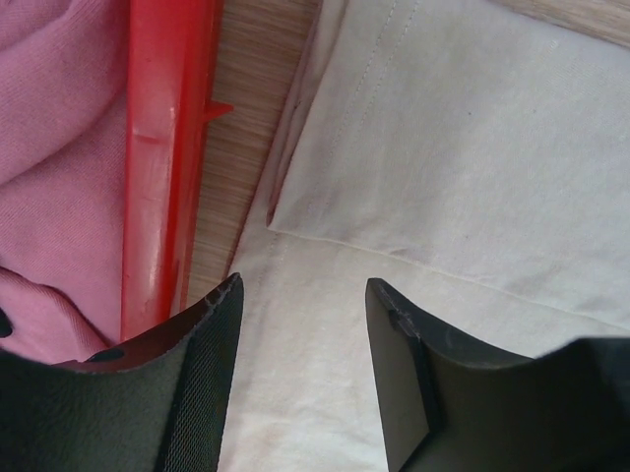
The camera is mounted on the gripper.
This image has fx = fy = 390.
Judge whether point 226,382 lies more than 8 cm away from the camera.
Yes
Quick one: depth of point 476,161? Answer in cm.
16 cm
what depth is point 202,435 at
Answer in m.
0.09 m
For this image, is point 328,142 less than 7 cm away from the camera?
No
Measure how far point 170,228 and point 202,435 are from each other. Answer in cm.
5 cm
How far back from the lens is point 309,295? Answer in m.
0.19 m
